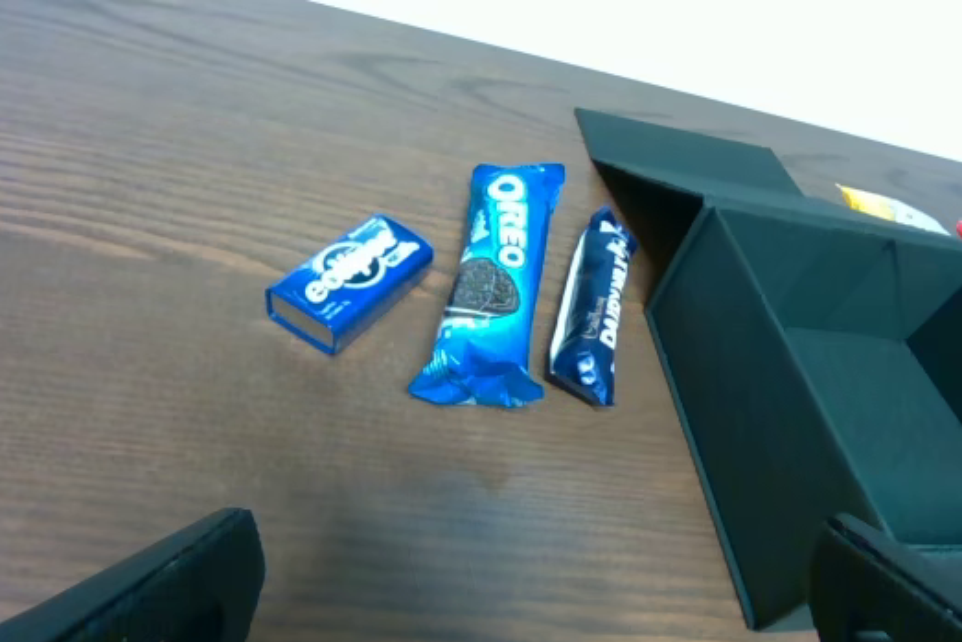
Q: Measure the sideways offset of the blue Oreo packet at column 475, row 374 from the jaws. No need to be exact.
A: left by 1 in
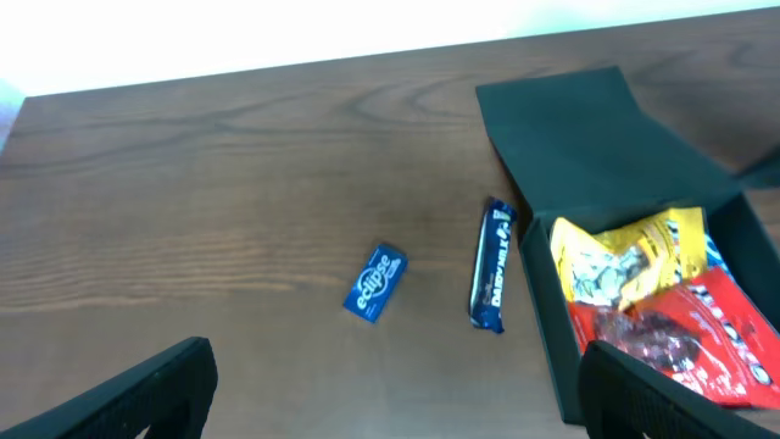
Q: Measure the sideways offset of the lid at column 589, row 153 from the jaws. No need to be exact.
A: right by 9 in
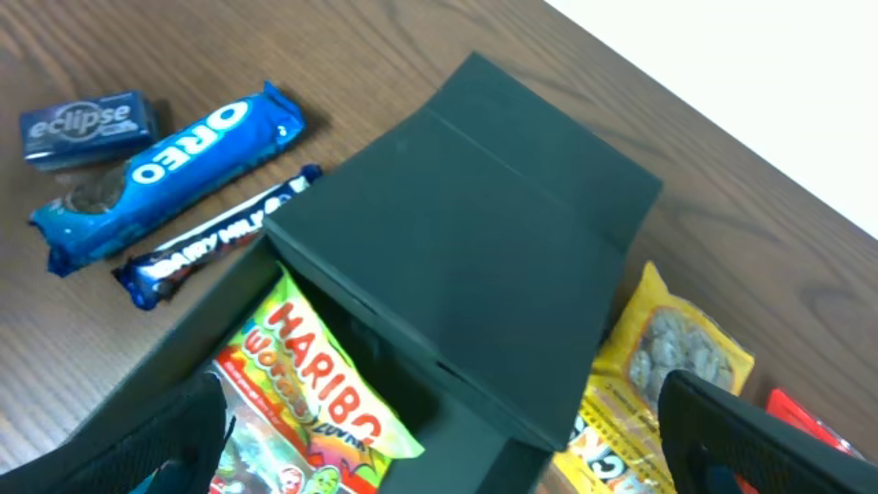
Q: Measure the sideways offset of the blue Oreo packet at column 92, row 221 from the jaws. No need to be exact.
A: left by 8 in
